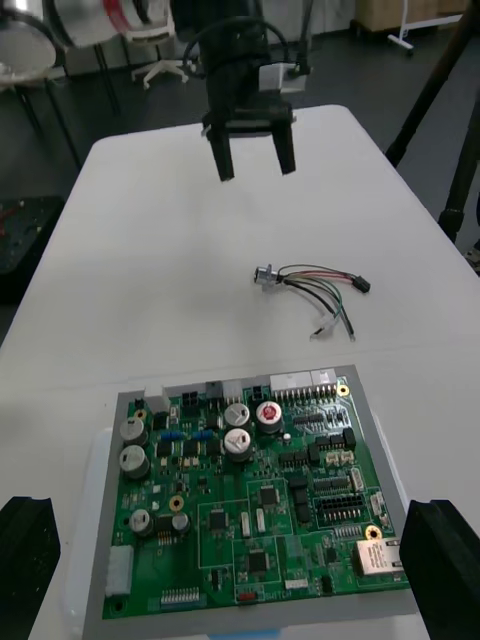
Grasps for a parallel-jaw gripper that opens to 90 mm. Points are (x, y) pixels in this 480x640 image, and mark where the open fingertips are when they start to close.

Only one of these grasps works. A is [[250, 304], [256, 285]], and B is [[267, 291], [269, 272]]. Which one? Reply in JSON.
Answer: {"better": "B", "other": "finger_hits_object"}

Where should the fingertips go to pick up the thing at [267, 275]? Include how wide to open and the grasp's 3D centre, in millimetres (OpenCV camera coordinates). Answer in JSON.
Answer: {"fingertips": [[249, 280], [288, 282]], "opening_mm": 61, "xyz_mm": [53, -61, 602]}

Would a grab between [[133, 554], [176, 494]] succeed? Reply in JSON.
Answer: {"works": true}

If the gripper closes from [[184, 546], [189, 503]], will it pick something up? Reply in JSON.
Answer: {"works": true}

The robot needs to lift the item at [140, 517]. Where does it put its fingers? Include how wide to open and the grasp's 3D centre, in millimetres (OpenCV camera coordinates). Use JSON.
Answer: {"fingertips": [[159, 555], [165, 497]], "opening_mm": 34, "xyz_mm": [-45, 128, 244]}

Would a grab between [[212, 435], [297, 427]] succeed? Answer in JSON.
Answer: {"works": true}

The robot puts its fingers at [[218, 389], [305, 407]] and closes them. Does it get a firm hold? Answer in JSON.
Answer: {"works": false, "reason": "slips"}

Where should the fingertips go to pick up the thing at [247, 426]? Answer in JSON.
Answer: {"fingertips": [[210, 442], [298, 428]]}

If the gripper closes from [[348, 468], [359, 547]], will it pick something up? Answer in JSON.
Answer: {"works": false, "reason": "blocked"}

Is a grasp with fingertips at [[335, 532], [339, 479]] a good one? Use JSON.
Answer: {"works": true}

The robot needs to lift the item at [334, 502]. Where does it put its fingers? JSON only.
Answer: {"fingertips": [[337, 480], [346, 532]]}

